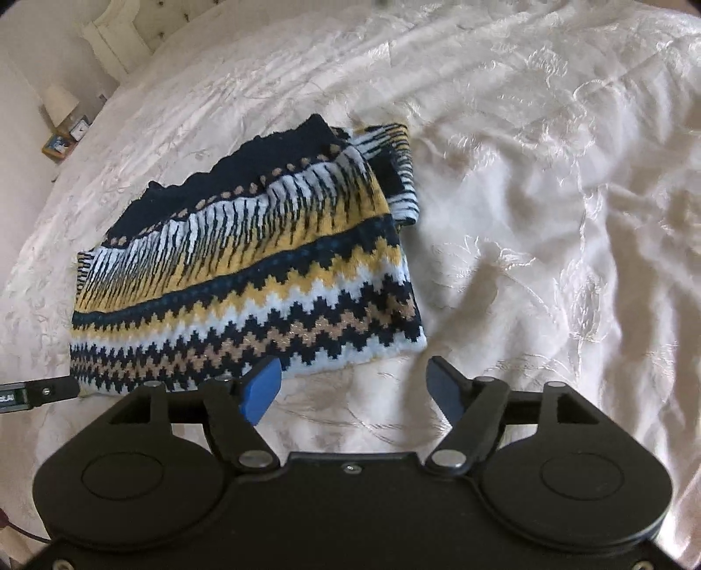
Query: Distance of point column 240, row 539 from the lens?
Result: around 0.036 m
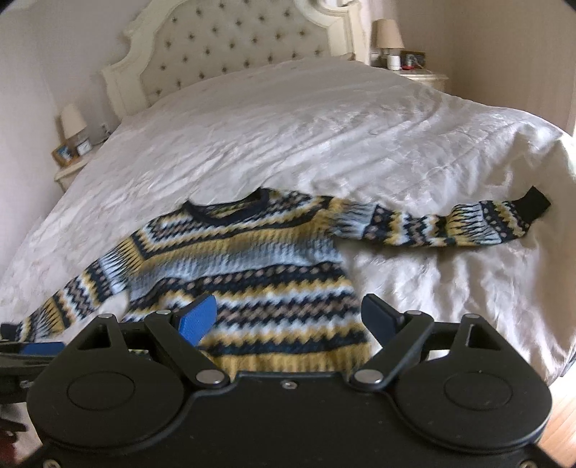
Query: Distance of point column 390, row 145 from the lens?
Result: around 0.610 m
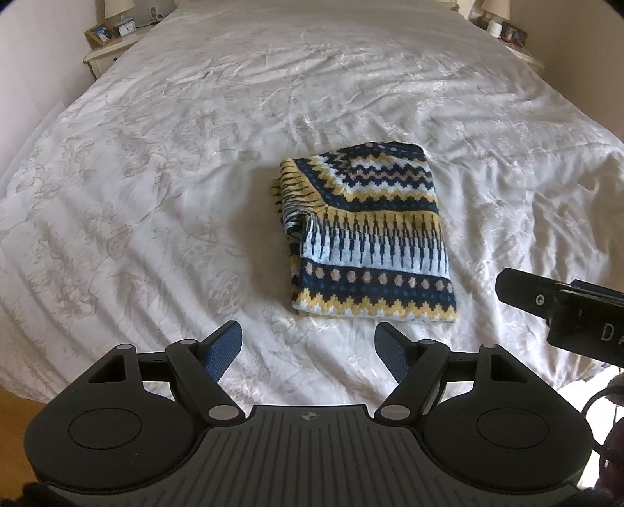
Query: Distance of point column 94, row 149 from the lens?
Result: around 0.425 m
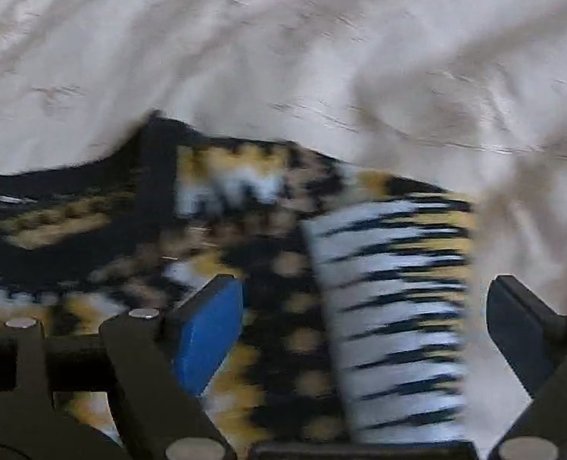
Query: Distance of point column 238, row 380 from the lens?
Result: around 0.207 m
